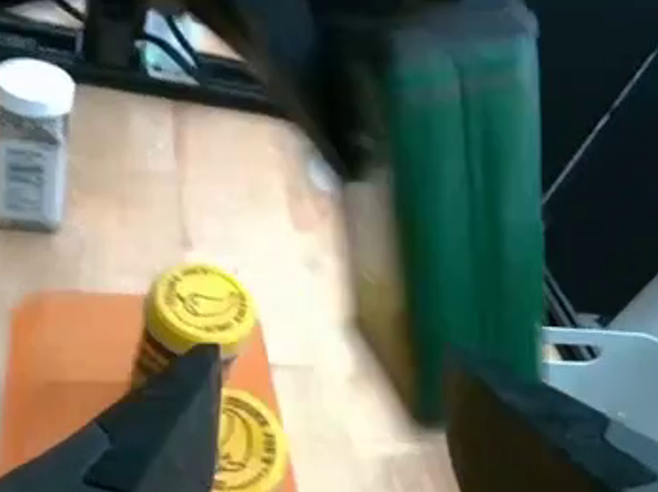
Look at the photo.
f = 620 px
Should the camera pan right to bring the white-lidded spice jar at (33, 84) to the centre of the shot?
no
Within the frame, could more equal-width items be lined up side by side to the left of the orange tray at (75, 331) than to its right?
no
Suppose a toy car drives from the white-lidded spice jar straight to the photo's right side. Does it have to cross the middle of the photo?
yes
